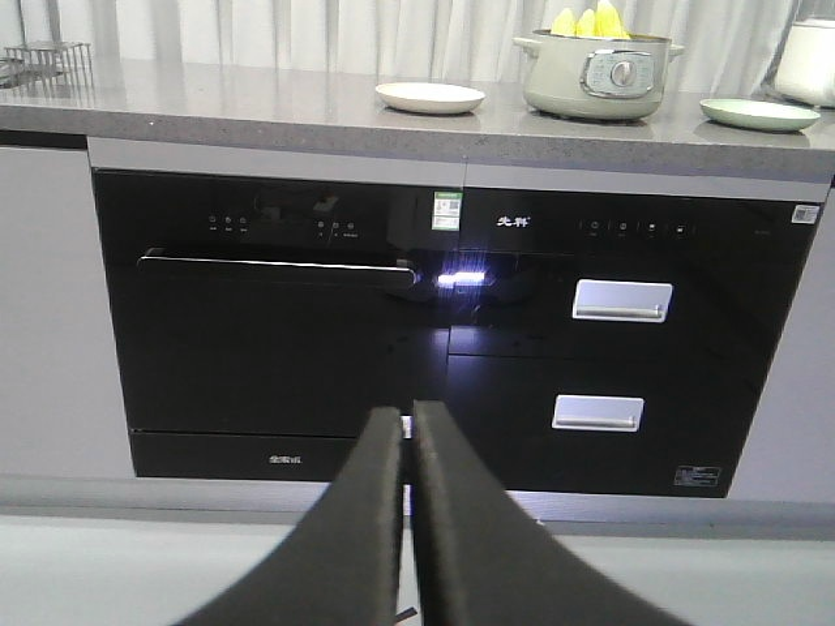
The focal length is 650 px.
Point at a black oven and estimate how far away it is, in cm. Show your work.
Location: (592, 333)
Opposite edges: (113, 322), (771, 352)
Apparent span = √((771 - 113)² + (352 - 322)²) = 659 px
True span ≈ 116.7 cm
Distance from the camera = focal length × true span / apparent span = 650 × 116.7 / 659 = 115.1 cm
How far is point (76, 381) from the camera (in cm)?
116.4
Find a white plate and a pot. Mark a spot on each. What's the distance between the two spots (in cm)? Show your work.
White plate: pixel (445, 103), depth ≈ 111.3 cm
Pot: pixel (581, 77), depth ≈ 110.7 cm
Gap in the image plane ≈ 23.4 cm
Depth gap = 111.3 - 110.7 = 0.6 cm
Total distance = √(gap in the image plane² + depth gap²) = √(23.4² + 0.6²) = 23.4 cm
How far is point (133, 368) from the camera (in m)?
1.153
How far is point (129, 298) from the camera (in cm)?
109.3
